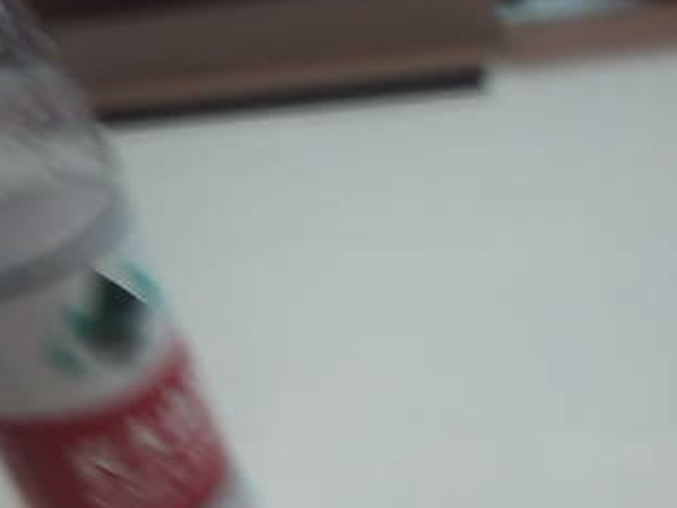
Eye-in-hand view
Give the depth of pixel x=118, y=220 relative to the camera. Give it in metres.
approximately 0.260 metres
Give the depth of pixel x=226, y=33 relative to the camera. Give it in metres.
approximately 0.790 metres
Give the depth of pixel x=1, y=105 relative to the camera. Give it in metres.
approximately 0.236 metres
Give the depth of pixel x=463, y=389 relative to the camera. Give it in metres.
approximately 0.378 metres
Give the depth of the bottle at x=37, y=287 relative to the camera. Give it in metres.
approximately 0.243 metres
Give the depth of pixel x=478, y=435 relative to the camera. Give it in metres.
approximately 0.353 metres
